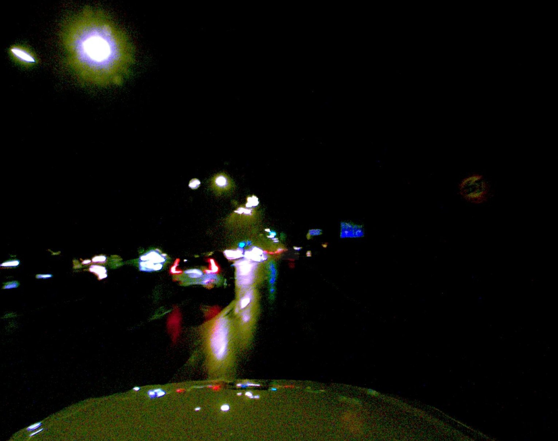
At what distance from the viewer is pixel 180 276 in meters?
10.8

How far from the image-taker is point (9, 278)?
55.9 ft

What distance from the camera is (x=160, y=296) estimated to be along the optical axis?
35.7 ft

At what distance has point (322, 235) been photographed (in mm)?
69202

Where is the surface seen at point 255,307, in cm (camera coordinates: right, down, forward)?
(-68, 229, 925)

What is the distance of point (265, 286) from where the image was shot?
1480cm

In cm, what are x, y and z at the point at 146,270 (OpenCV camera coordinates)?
(-859, 319, 2173)

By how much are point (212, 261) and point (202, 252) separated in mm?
816

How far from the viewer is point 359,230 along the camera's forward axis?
1855cm

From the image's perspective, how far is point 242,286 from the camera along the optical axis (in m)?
14.3

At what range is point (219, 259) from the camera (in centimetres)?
1099

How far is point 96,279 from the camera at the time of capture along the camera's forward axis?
15.2 m

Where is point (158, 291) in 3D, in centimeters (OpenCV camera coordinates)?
(-443, 255, 1223)
